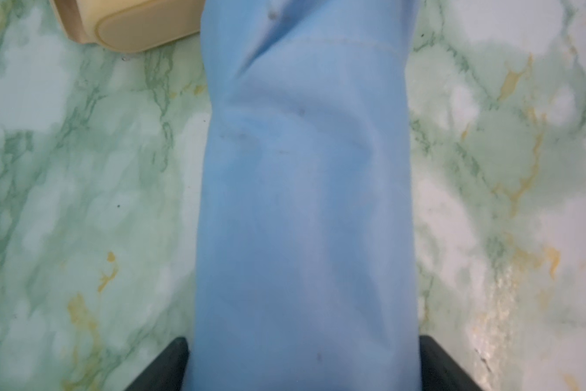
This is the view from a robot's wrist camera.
Right now, the blue sleeve at (301, 142) is 6.4cm from the gripper tips.
